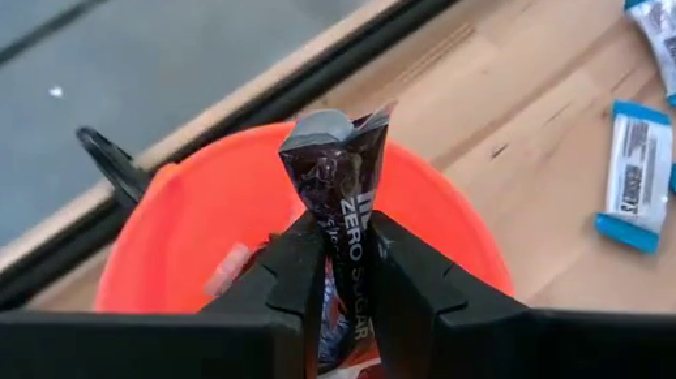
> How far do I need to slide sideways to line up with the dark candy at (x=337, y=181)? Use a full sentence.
The left/right gap between the gripper fingers and the dark candy at (x=337, y=181) measures 0.4 cm to the left.
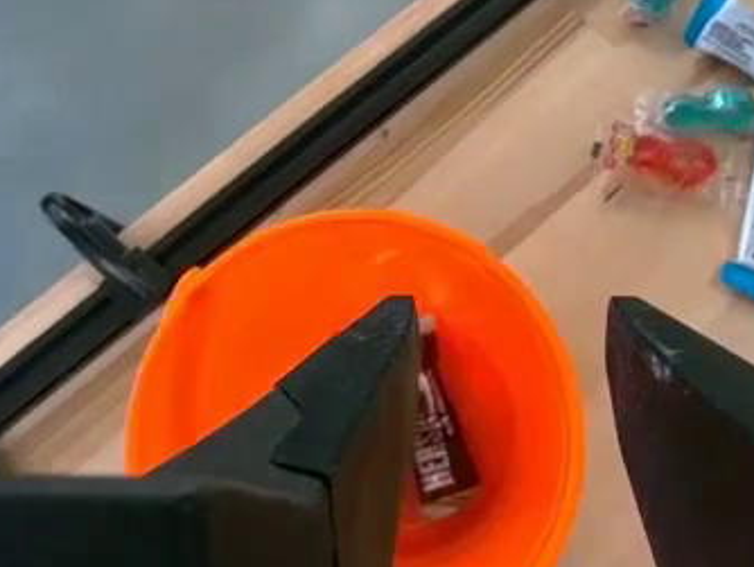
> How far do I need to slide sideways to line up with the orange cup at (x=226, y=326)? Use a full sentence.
The left/right gap between the gripper fingers and the orange cup at (x=226, y=326) measures 9.4 cm to the left.
